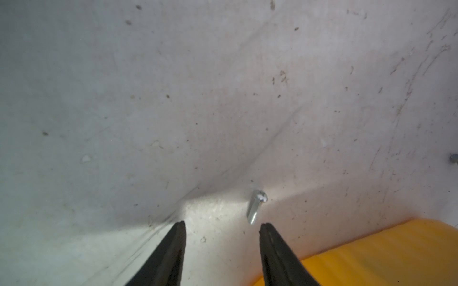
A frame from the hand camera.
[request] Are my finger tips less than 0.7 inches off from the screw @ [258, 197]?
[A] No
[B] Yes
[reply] A
